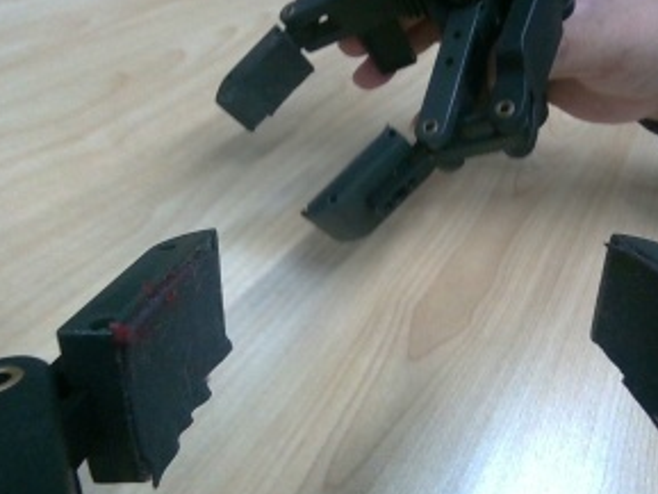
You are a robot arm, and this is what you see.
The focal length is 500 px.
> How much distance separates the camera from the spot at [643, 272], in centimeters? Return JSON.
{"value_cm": 8.3}
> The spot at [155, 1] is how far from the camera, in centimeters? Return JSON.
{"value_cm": 35.8}
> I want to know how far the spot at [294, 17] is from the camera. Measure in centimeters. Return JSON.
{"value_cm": 20.3}
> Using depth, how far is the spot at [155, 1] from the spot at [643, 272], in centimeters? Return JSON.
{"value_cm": 37.4}
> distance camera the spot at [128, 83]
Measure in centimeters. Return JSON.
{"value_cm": 29.0}
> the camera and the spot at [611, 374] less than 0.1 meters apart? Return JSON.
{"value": false}
